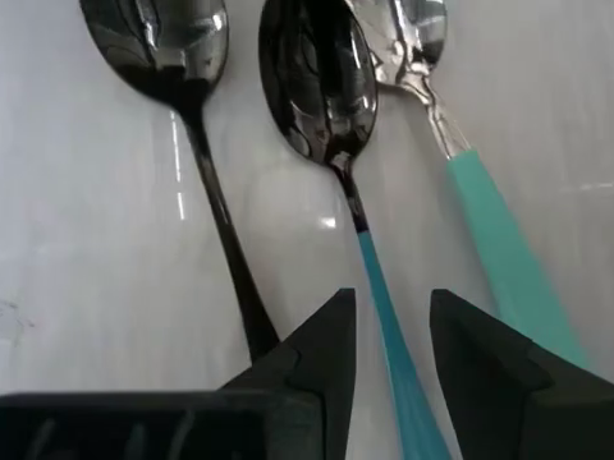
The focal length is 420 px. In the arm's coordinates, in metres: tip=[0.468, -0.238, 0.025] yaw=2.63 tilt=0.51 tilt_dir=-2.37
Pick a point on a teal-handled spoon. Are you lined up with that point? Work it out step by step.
Teal-handled spoon: at (328, 109)
Spot straight below the gripper: (383, 303)
Offset right in the image ≈ -0.019 m
Offset up in the image ≈ 0.054 m
Image right, in the arm's axes = (cos(yaw), sin(yaw)) = (cos(2.63), sin(2.63)) = (-0.872, 0.490)
Image up, in the arm's axes = (-sin(yaw), cos(yaw)) = (-0.490, -0.872)
Move = offset right × image right + offset up × image up = -0.019 × (-0.872, 0.490) + 0.054 × (-0.490, -0.872) = (-0.010, -0.056) m
Target = tip + move = (0.468, -0.238) + (-0.010, -0.056) = (0.458, -0.294) m
Distance to move = √((-0.010)² + (-0.056)²) = 0.057 m
Lined up (within 0.02 m)? 0.057 ≥ 0.02, so no
